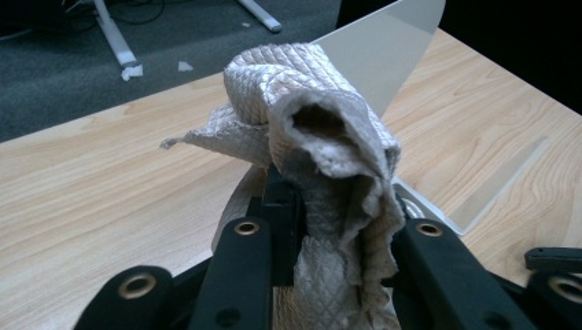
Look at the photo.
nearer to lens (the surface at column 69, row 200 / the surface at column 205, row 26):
the surface at column 69, row 200
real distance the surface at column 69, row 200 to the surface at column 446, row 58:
0.481 metres
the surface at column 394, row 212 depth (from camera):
0.072 metres
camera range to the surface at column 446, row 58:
0.427 metres
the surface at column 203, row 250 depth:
0.226 metres
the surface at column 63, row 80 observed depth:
1.167 metres
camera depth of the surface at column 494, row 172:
0.308 metres
